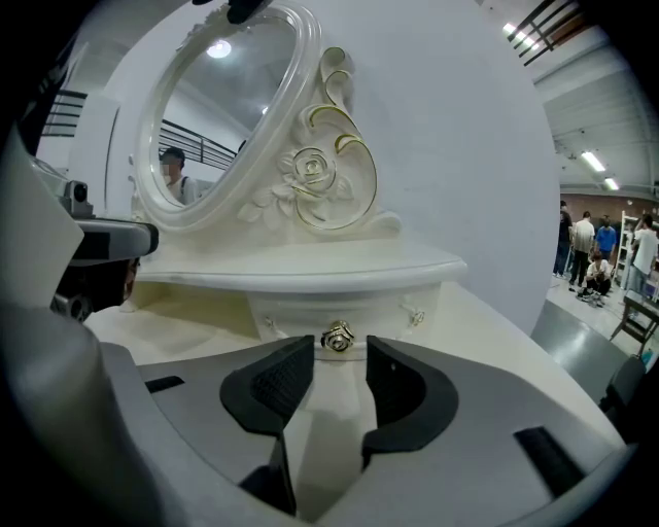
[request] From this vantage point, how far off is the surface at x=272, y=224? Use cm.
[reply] 21.9
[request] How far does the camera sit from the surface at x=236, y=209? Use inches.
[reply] 8.4
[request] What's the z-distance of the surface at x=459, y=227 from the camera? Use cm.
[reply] 20.5
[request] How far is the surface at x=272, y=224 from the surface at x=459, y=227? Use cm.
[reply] 29.3
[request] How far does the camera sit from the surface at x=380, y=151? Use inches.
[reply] 7.3
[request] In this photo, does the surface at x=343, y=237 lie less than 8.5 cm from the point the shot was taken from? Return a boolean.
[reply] False
